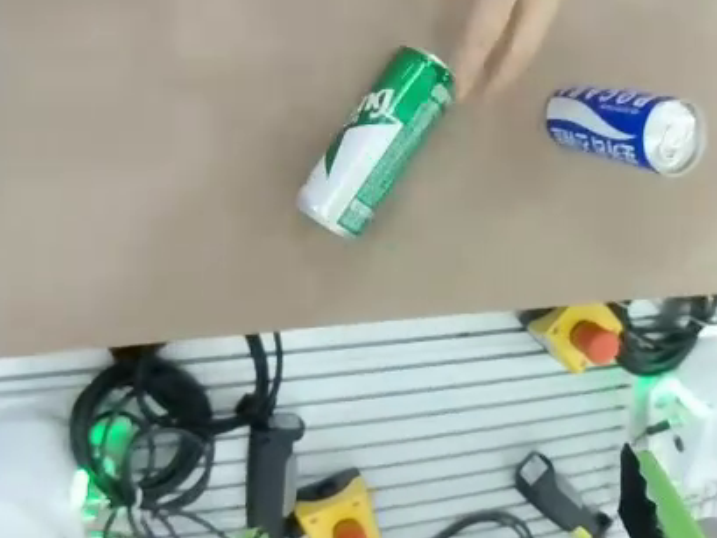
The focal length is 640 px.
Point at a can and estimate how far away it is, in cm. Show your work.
Location: (354, 177)
Opposite edges: (321, 225), (436, 57)
Apparent size = sqrt((436 - 321)^2 + (225 - 57)^2) = 204 px
True size ≈ 13.4 cm
Distance from the camera = focal length * true size / apparent size = 640 * 13.4 / 204 = 42.0 cm
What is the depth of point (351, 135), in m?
0.401
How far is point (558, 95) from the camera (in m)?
0.459
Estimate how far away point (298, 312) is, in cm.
47.9
